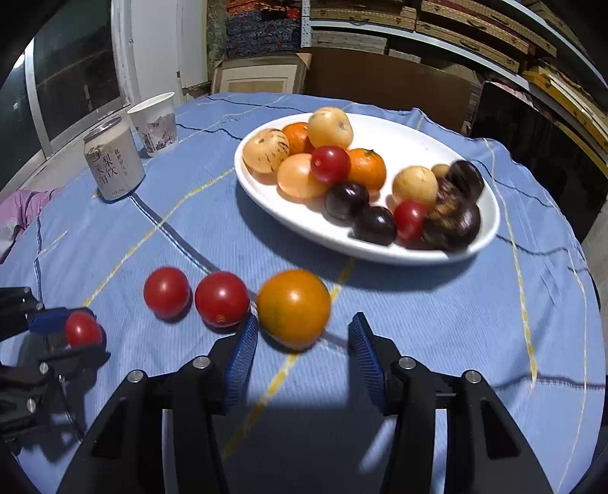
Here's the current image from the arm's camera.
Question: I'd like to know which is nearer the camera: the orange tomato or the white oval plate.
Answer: the orange tomato

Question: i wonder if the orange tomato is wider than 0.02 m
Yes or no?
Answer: yes

